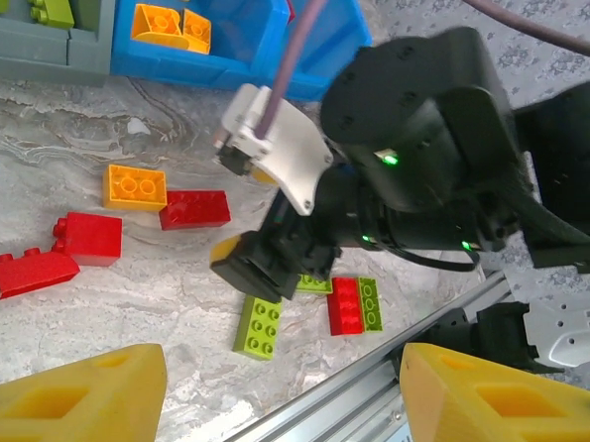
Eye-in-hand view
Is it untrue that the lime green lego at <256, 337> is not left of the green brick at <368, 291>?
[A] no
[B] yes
B

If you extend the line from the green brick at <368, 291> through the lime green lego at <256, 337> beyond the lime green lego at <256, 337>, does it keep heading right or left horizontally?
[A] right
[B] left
B

